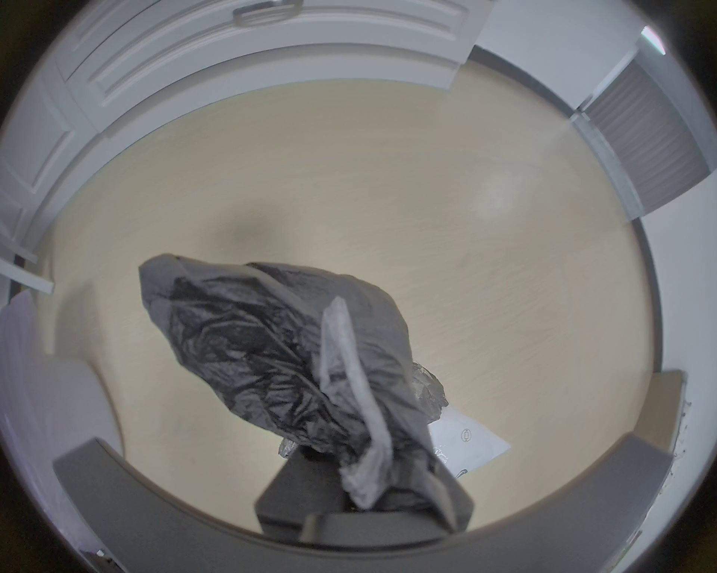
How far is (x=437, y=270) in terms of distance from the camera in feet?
0.65

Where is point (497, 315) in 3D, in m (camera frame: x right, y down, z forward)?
(0.165, 0.034, 0.198)

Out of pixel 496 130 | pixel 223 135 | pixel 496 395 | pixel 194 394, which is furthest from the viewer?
pixel 496 130

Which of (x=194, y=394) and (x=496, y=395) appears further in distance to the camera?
(x=496, y=395)

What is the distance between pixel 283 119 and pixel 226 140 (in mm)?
92

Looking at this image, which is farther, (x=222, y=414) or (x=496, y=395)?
(x=496, y=395)

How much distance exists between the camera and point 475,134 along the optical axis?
287 mm

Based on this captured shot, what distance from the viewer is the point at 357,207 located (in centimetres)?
20.3

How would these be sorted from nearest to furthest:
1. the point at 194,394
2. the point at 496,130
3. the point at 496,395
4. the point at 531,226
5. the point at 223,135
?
the point at 194,394, the point at 496,395, the point at 223,135, the point at 531,226, the point at 496,130

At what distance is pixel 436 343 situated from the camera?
0.591 ft

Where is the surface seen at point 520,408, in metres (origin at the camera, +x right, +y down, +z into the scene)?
(0.206, 0.155, 0.175)

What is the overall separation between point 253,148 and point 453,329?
0.34 meters

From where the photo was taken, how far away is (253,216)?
0.606 ft

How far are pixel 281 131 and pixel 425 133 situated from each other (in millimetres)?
225

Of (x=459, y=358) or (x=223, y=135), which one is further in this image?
(x=223, y=135)

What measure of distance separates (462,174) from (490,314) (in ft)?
0.67

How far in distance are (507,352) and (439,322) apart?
104 millimetres

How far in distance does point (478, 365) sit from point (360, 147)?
0.31 metres

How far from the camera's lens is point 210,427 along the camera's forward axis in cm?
13.1

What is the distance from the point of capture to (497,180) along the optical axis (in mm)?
257

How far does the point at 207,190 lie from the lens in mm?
186

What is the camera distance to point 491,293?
203mm

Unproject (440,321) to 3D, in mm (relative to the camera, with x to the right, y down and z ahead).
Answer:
(84, 35, 186)
